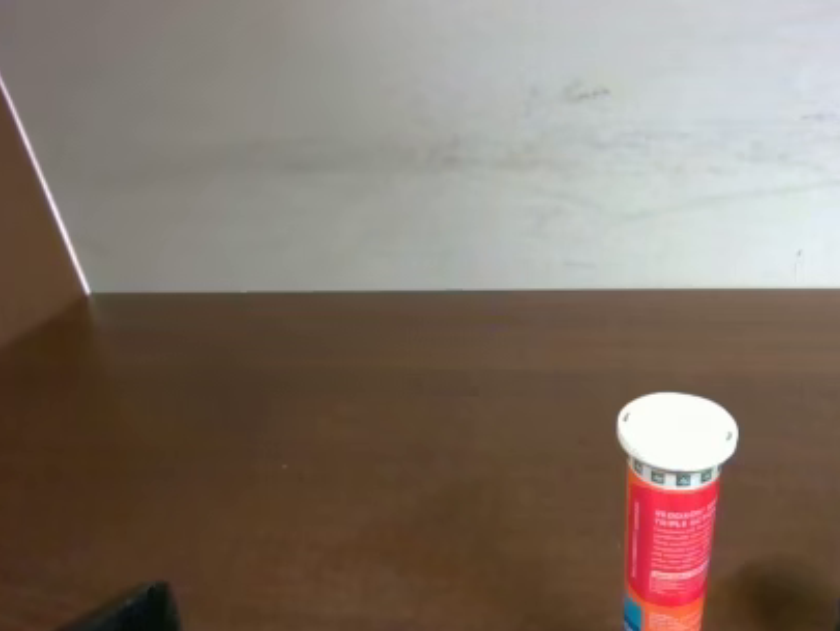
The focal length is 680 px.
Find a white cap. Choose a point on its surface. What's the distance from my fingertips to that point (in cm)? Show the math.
Where the fingertips would meet: at (508, 613), depth ≈ 9.5 cm
White cap: at (675, 428), depth ≈ 18.8 cm
Forward = object depth − fingertip depth = 18.8 − 9.5 = 9.3 cm
Right of the fingertips ≈ 4.6 cm
Down from the fingertips ≈ -1.9 cm
Straight-line distance = √(forward² + right² + down²) = √(9.3² + 4.6² + (-1.9)²) = 10.5 cm
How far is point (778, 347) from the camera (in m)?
0.512
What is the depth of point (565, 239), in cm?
60.7
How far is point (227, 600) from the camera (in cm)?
32.8
